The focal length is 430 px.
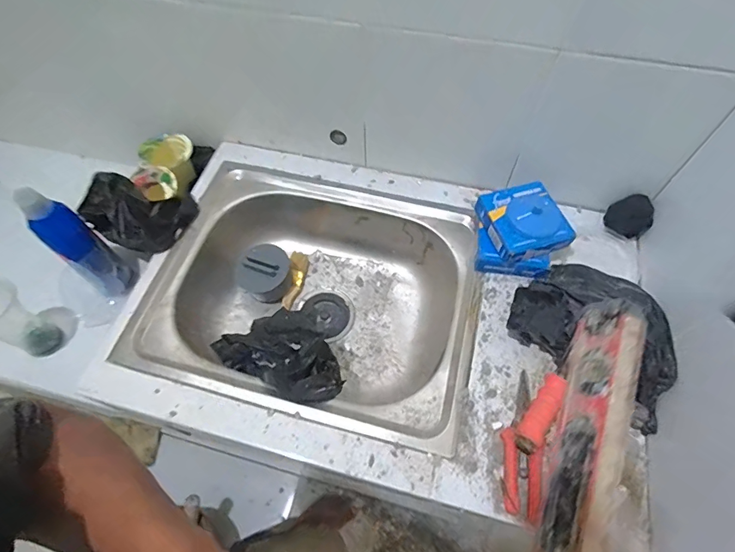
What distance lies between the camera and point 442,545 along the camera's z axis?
121.3cm

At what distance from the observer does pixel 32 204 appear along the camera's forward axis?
65.3 centimetres

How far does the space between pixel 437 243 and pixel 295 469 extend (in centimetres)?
90.7

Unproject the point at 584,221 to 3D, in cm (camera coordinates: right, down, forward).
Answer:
(36.5, -9.2, 72.5)

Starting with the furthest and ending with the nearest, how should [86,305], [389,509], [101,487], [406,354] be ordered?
[389,509]
[86,305]
[406,354]
[101,487]

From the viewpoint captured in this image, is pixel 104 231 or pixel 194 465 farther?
pixel 194 465

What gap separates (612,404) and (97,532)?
0.384 meters

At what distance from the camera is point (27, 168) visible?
0.970 m

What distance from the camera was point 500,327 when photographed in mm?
633

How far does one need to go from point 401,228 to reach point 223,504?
1.037 meters

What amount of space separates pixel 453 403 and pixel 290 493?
907mm

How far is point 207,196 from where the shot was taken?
761 mm

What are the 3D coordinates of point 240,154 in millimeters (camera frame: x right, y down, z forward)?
(-240, -230, 807)

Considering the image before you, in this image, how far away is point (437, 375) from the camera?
609 millimetres

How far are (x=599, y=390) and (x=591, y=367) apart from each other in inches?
1.18

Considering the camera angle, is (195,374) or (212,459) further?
(212,459)

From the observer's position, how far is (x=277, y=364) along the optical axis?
677 millimetres

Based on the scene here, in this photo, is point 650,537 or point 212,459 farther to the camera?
point 212,459

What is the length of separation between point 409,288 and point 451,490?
1.199ft

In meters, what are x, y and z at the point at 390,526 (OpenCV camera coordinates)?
(0.068, 0.722, 1.243)

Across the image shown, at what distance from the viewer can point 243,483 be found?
51.27 inches

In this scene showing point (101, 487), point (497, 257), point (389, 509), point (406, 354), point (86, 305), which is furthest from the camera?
point (389, 509)

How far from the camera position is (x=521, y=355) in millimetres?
613
